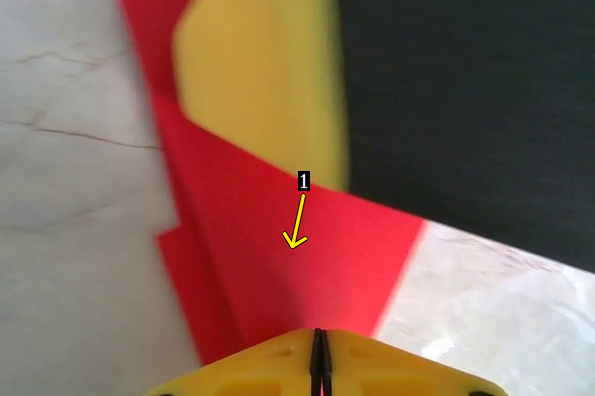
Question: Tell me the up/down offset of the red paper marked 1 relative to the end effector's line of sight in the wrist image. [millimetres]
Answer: 17 mm up

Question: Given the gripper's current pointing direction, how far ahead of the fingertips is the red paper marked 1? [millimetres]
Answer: 16 mm

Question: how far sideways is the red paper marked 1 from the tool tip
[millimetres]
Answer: 7 mm left

